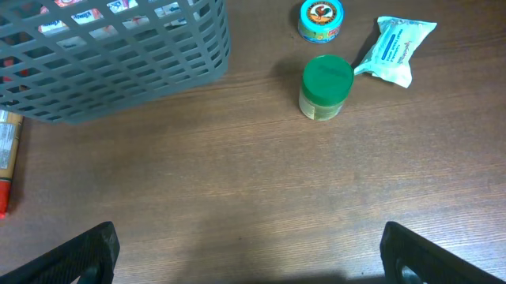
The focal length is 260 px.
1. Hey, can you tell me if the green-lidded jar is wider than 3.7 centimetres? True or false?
true
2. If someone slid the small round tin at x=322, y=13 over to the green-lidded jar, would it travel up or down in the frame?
down
